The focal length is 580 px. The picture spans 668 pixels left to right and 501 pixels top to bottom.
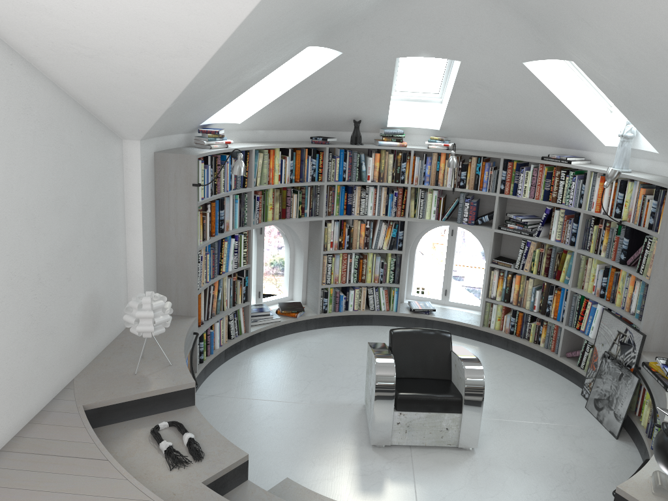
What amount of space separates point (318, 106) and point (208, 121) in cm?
116

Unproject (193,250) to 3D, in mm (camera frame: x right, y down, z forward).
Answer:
(-1151, 139, 4735)

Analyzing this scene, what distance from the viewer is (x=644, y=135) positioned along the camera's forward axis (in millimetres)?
4705

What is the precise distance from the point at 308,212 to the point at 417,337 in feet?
6.54

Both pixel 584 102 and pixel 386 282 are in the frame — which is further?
pixel 386 282

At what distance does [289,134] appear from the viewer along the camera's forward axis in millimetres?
6117

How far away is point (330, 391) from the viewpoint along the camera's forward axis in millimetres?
5157

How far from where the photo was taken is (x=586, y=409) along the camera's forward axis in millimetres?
5111

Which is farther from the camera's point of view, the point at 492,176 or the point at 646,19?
the point at 492,176

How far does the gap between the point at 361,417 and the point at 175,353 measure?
1630 millimetres

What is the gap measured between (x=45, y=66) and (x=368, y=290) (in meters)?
4.28

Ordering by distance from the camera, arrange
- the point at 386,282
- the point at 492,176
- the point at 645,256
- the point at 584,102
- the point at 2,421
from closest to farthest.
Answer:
the point at 2,421 → the point at 645,256 → the point at 584,102 → the point at 492,176 → the point at 386,282

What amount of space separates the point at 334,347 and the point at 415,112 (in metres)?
2.66

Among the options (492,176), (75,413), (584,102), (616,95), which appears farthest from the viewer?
(492,176)

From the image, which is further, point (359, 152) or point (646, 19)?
point (359, 152)

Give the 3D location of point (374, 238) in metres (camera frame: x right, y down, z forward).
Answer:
(0.45, 0.06, 6.47)

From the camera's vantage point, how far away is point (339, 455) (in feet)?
14.0

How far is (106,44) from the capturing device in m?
2.78

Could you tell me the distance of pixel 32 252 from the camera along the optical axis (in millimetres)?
3203

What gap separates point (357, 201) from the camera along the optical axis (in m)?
6.33

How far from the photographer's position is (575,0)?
10.6 feet

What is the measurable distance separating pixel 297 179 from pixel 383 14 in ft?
6.57

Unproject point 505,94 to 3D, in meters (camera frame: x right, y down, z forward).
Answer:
(1.59, -1.29, 5.36)
